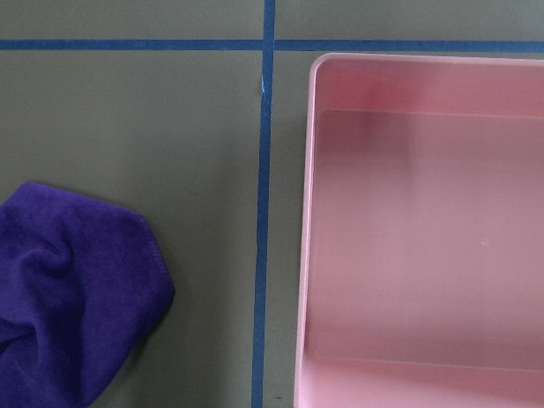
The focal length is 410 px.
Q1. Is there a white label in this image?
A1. no

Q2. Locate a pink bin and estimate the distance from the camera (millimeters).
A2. (306, 213), 264 millimetres

